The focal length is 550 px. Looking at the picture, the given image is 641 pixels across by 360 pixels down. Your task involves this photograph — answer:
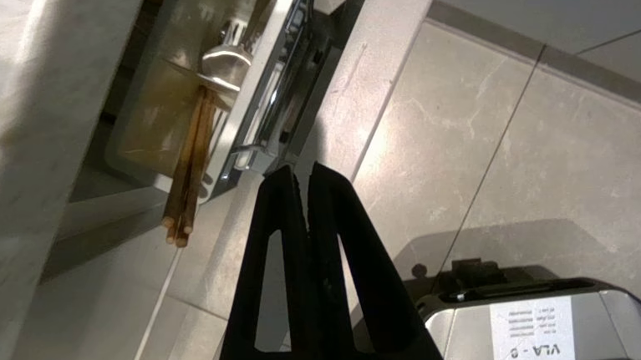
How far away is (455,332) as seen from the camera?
70.2cm

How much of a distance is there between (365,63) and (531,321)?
2.068ft

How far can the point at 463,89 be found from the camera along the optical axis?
0.95 meters

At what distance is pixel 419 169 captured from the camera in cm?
96.5

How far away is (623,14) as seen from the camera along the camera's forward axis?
66.2 centimetres

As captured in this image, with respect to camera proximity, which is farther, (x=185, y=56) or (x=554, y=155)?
(x=554, y=155)

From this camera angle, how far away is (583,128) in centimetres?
96.0

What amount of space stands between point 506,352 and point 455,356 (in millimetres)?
64

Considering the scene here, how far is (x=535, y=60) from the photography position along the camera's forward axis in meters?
0.95

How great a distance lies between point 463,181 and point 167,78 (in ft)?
2.18

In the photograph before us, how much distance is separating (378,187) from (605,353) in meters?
0.41

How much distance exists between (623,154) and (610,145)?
2.5cm

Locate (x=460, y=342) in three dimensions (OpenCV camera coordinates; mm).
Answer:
(173, 207, 705)

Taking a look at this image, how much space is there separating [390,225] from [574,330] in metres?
0.35

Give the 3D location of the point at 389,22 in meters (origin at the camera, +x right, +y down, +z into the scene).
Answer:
(0.018, -0.044, 0.160)

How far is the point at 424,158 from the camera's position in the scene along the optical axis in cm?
96.3

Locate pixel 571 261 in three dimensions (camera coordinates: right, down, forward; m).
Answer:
(0.428, 0.144, 0.996)

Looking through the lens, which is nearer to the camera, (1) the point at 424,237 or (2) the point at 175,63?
(2) the point at 175,63

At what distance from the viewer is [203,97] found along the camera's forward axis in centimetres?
43.4

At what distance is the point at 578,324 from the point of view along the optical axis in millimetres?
708
